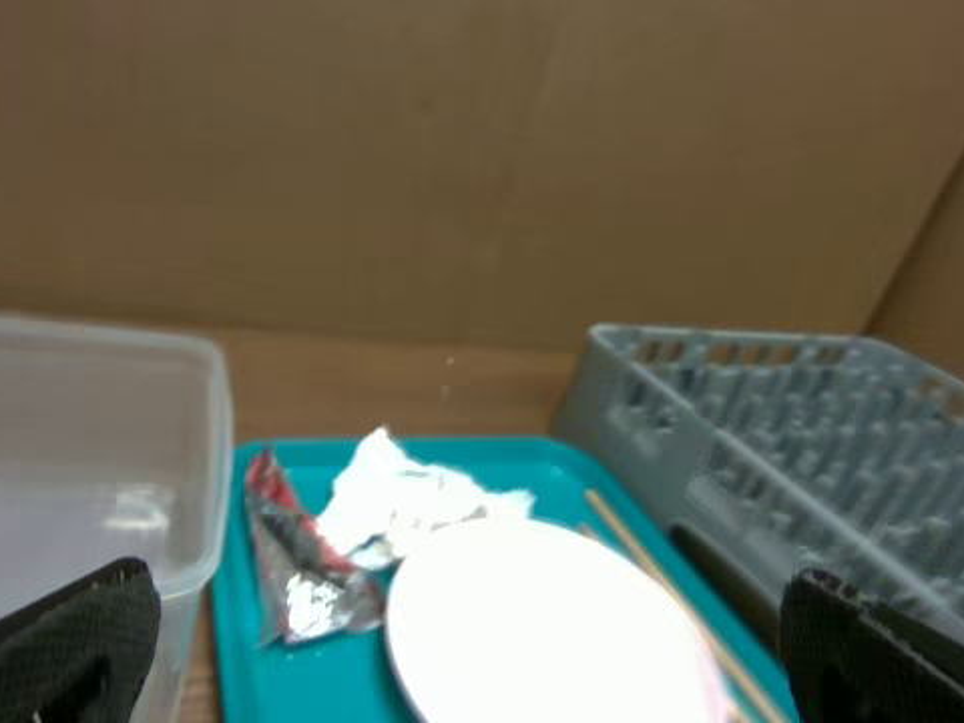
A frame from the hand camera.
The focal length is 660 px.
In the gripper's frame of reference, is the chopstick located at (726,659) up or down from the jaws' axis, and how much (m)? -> You'd move 0.262 m down.
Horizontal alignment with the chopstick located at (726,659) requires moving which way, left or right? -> Right for the chopstick located at (726,659).
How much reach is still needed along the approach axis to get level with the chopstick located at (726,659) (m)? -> Around 0.204 m to go.
